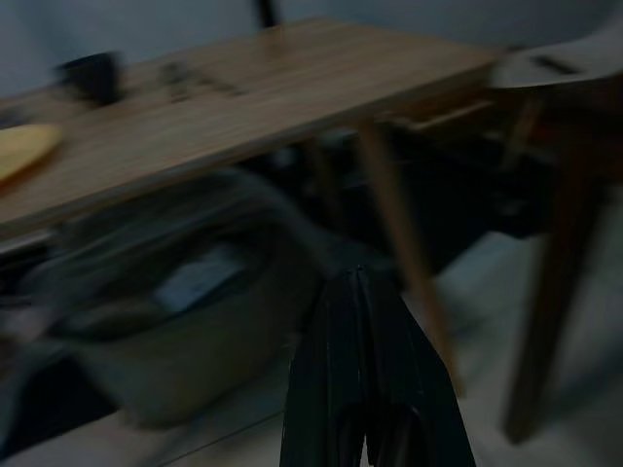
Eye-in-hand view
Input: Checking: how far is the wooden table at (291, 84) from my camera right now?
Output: 53 cm
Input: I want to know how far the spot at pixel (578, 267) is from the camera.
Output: 49 cm
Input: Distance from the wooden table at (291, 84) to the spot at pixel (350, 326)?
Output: 50 cm
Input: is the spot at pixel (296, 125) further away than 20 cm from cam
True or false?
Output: true
